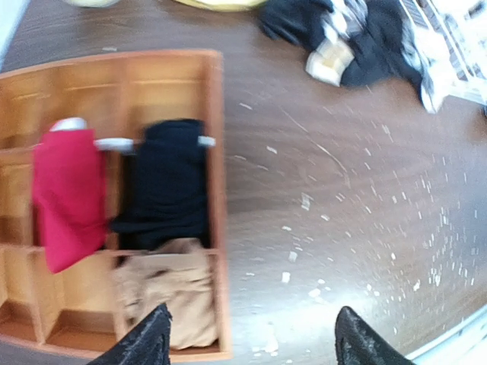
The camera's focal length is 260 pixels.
Q1. Suppose the picture is rotated 180 degrees. Which side of the gripper would the black roll near [171, 183] then be on, left or right?
A1. right

Q2. If a crop box centered on the black roll near [171, 183] were slid until it was centered on the red roll near [69, 198], would it slide right or left?
A2. left

